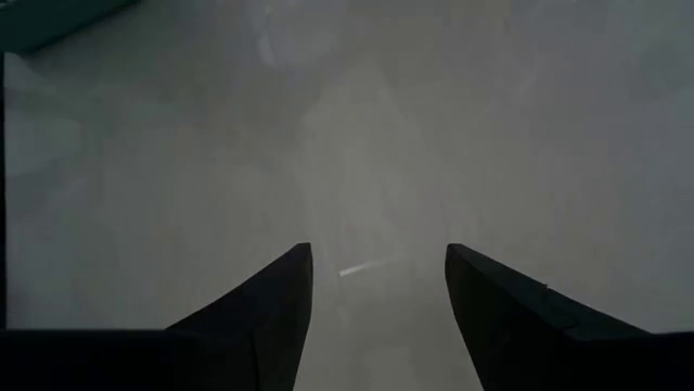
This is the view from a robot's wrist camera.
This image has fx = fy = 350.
Need depth of pixel [178, 304] from the camera. Report lengths in meters.
=> 0.250 m
What depth does the camera see pixel [92, 131] at in meters?
=> 0.309 m
what's the real distance pixel [394, 78] to pixel [178, 304]
Report lengths in meters.
=> 0.225 m
If I'm looking through this camera, how far away is pixel [22, 290] in meters?
=> 0.283 m
Verify: pixel [670, 163] has smaller depth from the camera than pixel [318, 59]. Write 1 for yes and 0 for no.
=> 1
Say the depth of pixel [565, 110]. Report lengths in meters.
=> 0.226 m
distance pixel [92, 131] and pixel [670, 163]
Report lengths in meters.
=> 0.430 m
